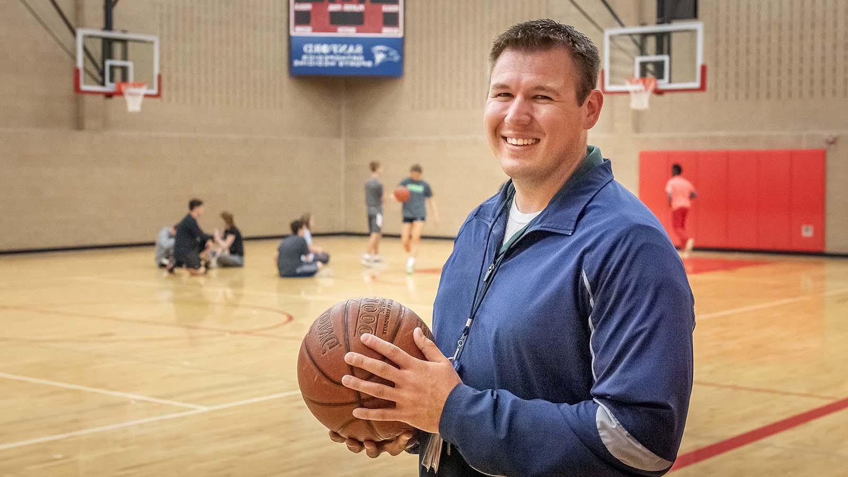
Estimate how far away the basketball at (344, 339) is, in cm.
212.3
